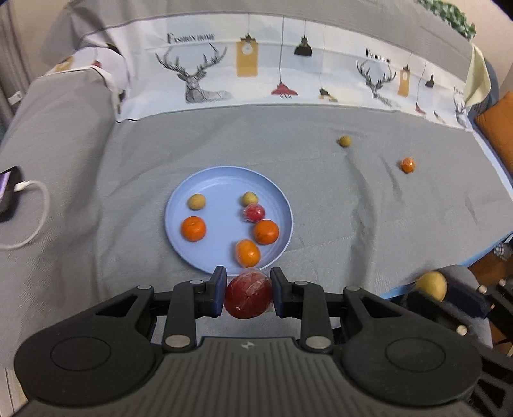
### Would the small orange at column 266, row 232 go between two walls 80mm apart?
Yes

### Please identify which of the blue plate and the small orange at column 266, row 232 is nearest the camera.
The small orange

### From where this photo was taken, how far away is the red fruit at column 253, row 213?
370mm

